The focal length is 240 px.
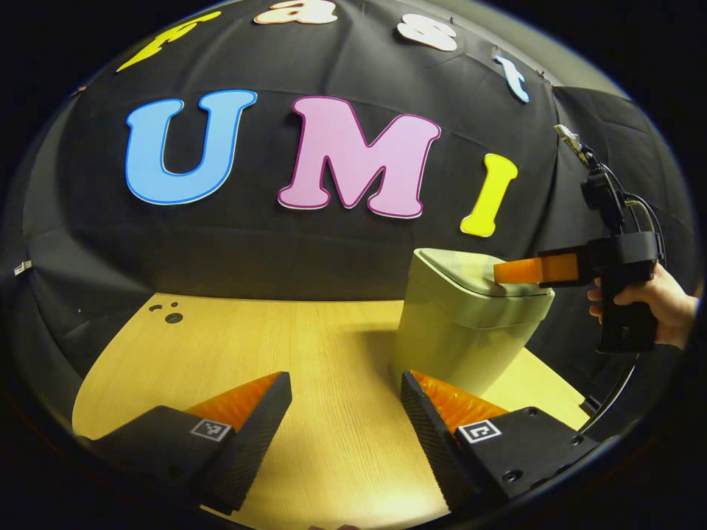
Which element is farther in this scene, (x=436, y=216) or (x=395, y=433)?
(x=436, y=216)

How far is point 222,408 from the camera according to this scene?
0.267ft

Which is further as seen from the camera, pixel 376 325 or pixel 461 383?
pixel 376 325

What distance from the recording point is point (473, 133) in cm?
48.4

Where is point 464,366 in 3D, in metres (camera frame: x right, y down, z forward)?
(0.163, 0.167, 0.287)

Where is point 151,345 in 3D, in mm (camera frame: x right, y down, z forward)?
(-462, 207, 360)

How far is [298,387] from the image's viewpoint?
0.37 m

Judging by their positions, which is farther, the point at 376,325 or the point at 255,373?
the point at 376,325

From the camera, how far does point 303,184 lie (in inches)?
18.66

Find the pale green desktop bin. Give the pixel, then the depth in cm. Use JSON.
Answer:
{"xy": [462, 338], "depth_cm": 27.0}

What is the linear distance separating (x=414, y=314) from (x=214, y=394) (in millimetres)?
393

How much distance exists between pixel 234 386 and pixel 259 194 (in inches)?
17.53

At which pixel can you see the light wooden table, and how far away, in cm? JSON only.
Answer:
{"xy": [255, 346], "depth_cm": 46.0}

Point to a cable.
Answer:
(624, 383)

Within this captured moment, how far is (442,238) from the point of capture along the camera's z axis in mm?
620

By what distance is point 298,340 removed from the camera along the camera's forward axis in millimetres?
510

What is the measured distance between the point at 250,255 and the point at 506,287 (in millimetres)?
532

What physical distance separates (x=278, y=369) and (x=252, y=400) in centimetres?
36.1

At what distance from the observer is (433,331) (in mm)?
314

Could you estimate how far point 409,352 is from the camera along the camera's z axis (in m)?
0.38
